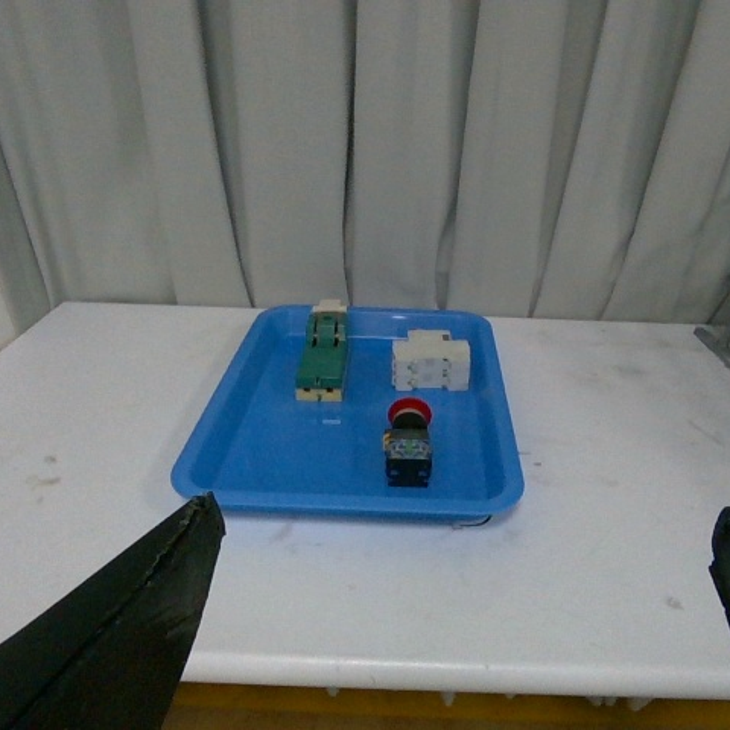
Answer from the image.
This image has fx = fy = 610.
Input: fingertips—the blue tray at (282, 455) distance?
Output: Looks like 17.4 in.
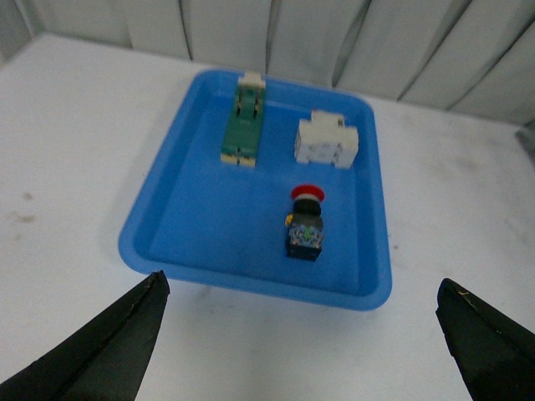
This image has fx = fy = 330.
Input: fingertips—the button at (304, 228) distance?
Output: Looks like 9.6 in.
